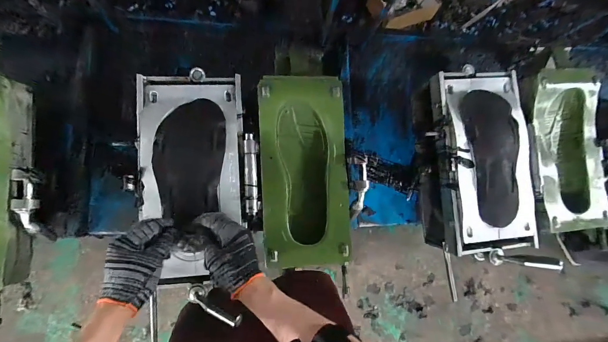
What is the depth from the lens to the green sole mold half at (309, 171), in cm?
57.1
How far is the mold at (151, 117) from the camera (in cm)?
53.9
